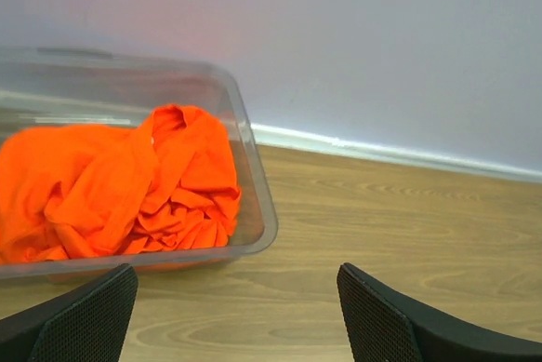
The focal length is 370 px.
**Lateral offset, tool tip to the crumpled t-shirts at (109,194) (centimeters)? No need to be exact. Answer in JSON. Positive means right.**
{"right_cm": -15}

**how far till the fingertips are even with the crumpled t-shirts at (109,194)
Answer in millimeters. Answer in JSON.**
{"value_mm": 192}

